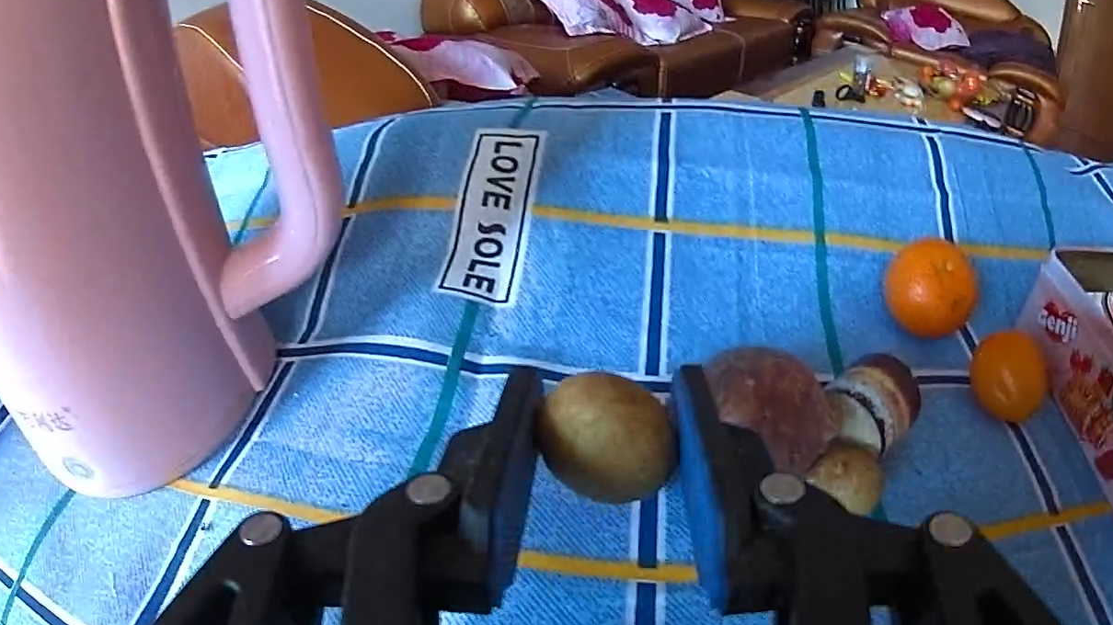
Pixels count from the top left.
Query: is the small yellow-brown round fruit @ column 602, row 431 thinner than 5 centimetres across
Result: Yes
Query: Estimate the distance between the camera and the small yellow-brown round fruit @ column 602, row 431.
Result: Somewhere near 9.9 centimetres.
